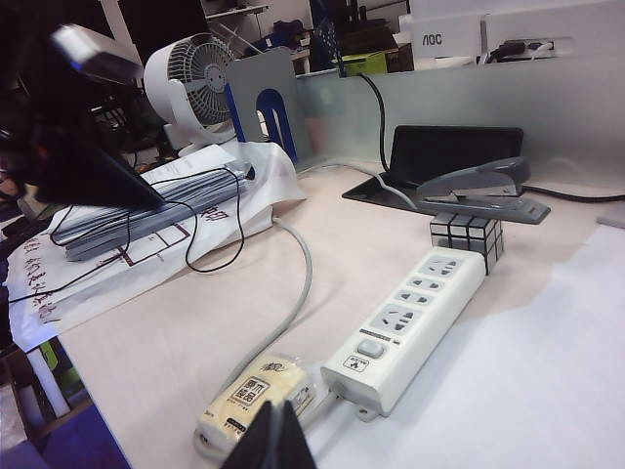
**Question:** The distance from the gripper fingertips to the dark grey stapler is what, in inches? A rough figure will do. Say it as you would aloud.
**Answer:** Sixteen inches

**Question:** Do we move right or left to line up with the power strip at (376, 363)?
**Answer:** Right

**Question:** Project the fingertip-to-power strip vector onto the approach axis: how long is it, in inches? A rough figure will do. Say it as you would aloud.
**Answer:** Seven inches

